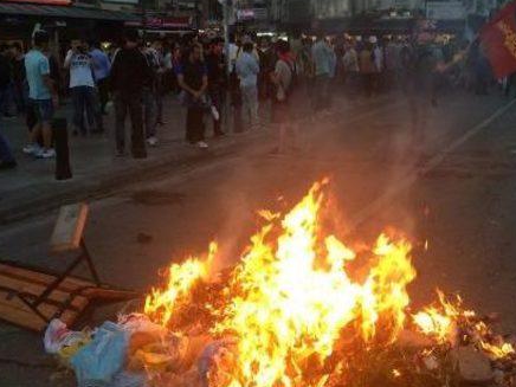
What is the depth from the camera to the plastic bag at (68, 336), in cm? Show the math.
Edge pixels: (43, 336), (89, 336)
Actual size across the line of sight ~ 29.6 cm
Apparent size = 89 - 43 = 46 px
Focal length ~ 650 px
Distance = focal length * actual size / apparent size = 650 * 29.6 / 46 = 418.3 cm
